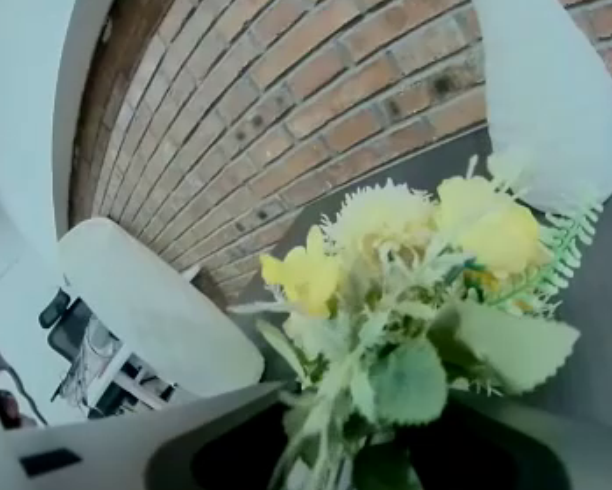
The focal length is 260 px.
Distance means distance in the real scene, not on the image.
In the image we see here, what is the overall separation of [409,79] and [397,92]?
0.029m

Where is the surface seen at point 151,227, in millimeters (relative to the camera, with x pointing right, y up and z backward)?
(-633, 74, -1038)

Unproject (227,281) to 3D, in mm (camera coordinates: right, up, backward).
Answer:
(-316, -144, -1048)

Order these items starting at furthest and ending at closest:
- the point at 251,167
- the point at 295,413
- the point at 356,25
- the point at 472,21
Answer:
the point at 251,167
the point at 356,25
the point at 472,21
the point at 295,413

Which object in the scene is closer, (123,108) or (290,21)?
(290,21)

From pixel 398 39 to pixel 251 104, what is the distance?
0.311 metres

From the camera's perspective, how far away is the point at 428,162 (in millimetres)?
381

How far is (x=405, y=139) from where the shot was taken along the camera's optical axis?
43.3 cm

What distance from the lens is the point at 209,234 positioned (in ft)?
2.893

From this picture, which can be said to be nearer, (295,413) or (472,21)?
(295,413)

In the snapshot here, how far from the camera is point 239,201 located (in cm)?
71.7

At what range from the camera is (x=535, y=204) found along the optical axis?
0.521 ft

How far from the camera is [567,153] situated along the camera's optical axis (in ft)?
0.385

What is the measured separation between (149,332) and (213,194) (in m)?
0.606

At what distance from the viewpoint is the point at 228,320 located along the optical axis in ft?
0.774

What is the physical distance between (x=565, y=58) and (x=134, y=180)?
110.6 centimetres

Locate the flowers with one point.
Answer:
(402, 287)

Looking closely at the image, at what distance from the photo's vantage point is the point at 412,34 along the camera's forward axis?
32.2cm
